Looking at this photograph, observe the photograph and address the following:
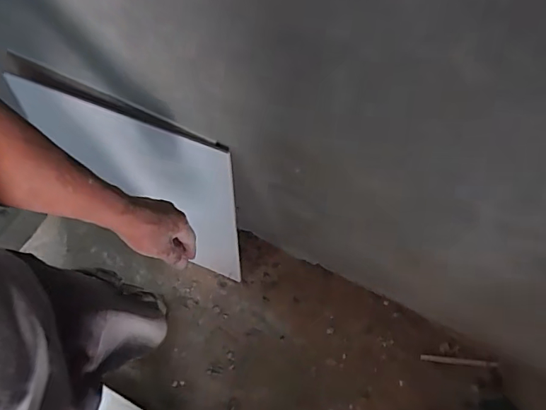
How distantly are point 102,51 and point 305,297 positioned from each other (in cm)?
73.1

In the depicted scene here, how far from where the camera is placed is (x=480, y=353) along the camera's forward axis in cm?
109.3

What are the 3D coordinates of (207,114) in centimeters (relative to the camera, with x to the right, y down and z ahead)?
(-10.5, -14.5, 75.9)

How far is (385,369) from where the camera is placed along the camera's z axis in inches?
44.16

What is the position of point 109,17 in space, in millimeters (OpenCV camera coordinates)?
(-227, -260, 652)

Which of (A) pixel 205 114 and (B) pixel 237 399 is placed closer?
(A) pixel 205 114

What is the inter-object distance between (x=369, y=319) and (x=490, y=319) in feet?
0.953

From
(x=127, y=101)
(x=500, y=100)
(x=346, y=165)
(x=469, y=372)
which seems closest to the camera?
(x=500, y=100)

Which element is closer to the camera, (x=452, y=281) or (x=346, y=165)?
(x=346, y=165)

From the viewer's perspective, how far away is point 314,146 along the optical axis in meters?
0.648

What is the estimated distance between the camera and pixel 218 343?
116.9 cm

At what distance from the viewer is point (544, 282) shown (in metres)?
0.712

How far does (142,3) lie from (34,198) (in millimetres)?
284

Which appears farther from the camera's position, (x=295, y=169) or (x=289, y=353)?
(x=289, y=353)

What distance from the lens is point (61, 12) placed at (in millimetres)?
712

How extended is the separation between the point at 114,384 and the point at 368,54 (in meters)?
0.980

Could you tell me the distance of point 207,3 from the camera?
1.657ft

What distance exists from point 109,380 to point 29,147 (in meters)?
0.849

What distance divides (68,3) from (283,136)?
1.209 feet

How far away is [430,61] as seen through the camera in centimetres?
43.8

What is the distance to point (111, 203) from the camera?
1.618 ft

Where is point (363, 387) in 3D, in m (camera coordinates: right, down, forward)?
(0.215, 0.430, 1.112)

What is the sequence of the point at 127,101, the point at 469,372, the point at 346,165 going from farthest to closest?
the point at 469,372
the point at 127,101
the point at 346,165
